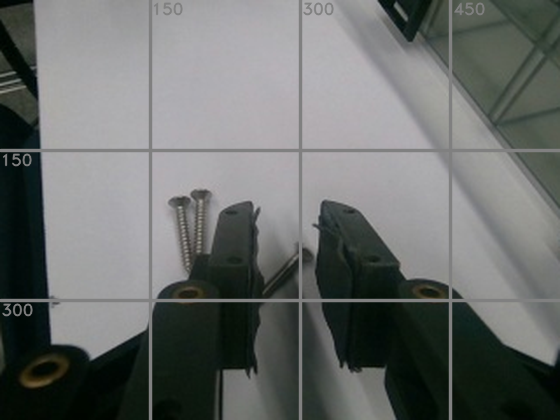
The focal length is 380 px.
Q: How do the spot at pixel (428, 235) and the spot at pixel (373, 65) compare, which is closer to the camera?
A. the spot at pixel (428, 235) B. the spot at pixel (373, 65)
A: A
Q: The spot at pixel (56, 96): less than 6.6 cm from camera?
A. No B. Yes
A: A
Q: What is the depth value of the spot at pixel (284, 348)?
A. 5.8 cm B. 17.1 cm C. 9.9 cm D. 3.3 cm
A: C
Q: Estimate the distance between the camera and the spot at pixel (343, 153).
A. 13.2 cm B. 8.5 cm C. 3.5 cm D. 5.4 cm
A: A
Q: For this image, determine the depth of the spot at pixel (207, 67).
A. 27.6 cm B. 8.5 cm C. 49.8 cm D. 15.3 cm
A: D
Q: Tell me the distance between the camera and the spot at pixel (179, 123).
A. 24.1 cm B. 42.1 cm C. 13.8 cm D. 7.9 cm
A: C
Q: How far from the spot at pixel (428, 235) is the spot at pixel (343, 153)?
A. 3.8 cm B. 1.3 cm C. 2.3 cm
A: A
